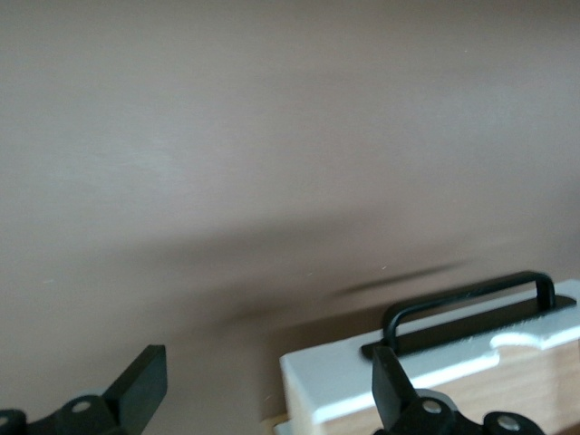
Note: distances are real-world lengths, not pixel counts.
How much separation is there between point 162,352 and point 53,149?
0.868 feet

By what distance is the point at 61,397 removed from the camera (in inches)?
13.41

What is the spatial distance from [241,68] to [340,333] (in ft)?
1.047

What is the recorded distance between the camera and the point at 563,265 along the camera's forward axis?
1.695ft

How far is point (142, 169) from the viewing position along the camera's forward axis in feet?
1.119

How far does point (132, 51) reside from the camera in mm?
328

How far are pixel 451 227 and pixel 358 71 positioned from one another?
0.751ft

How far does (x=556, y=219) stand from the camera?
0.503 metres

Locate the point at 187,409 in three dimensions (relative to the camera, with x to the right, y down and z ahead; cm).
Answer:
(-11.4, 20.3, 37.6)

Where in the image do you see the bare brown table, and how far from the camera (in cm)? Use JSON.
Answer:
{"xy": [272, 136], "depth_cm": 37.5}

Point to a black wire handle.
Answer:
(468, 292)

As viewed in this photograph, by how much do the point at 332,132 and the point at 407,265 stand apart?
0.620ft

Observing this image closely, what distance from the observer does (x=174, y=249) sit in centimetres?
35.7

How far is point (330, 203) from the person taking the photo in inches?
15.82

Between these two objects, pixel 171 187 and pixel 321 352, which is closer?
pixel 321 352

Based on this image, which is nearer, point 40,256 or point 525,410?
point 525,410

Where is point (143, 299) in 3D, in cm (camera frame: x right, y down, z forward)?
(-15.1, 7.9, 35.3)

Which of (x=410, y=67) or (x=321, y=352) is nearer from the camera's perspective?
(x=321, y=352)

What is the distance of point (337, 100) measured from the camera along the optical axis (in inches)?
15.40
